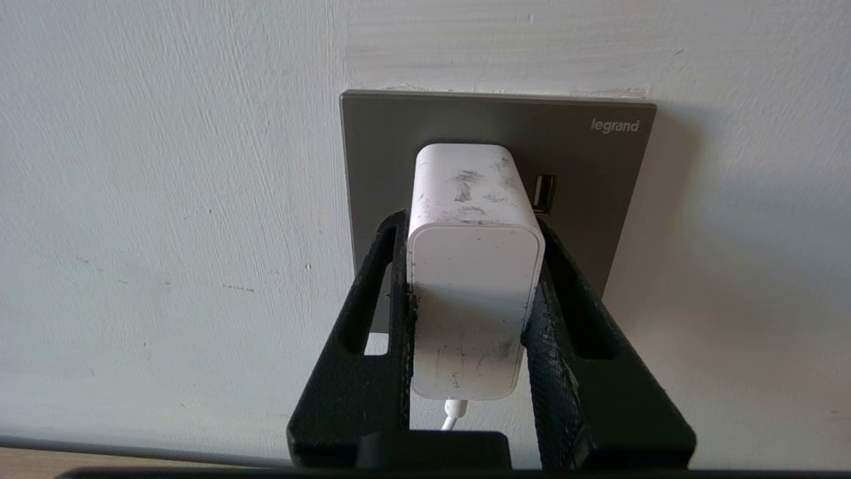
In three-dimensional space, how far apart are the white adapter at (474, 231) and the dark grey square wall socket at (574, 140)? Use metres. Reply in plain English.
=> Measured point to point, the white adapter at (474, 231) and the dark grey square wall socket at (574, 140) are 0.057 m apart.
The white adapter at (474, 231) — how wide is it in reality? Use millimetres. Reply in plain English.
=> Width-wise, the white adapter at (474, 231) comes in at 29 mm.
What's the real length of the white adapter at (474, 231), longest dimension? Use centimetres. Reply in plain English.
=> Measured end to end, the white adapter at (474, 231) is approximately 7.1 cm.
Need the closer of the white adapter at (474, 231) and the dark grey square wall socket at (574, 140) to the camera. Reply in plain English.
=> Comparing the white adapter at (474, 231) with the dark grey square wall socket at (574, 140), the nearer to the camera is the white adapter.
